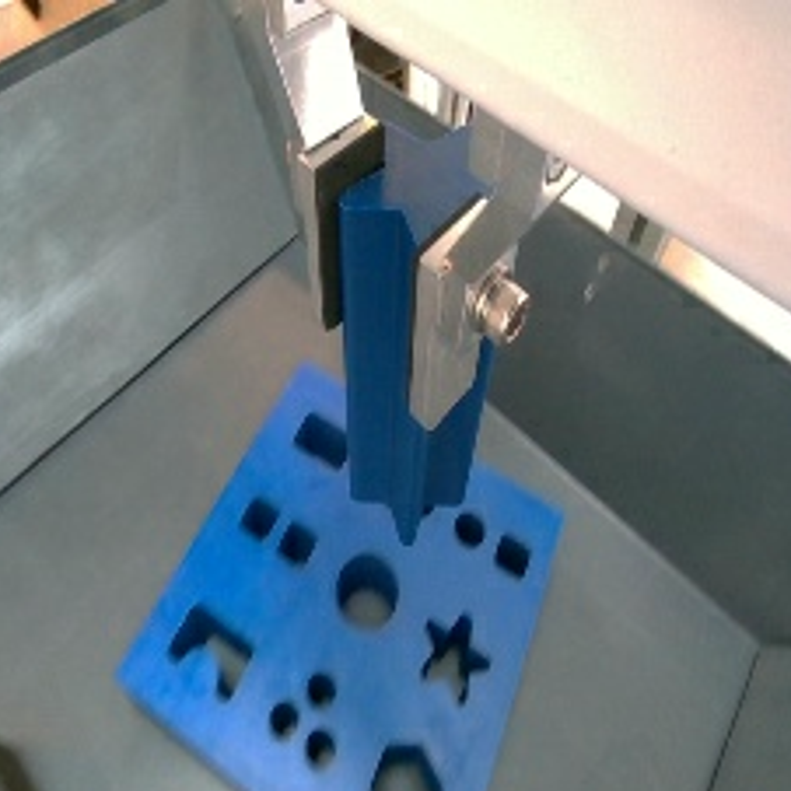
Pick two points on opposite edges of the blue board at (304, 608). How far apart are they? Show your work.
True span ≈ 22.8 cm
Edges: (193, 543), (503, 725)
Apparent span = √((503 - 193)² + (725 - 543)²) = 359 px
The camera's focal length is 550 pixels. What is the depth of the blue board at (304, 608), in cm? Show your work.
Distance = focal length · true span / apparent span = 550 · 22.8 / 359 = 34.9 cm
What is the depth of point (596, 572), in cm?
43.5
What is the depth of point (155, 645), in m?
0.356
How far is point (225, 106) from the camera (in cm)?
54.9
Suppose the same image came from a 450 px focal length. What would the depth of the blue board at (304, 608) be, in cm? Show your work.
Distance = focal length · true span / apparent span = 450 · 22.8 / 359 = 28.6 cm
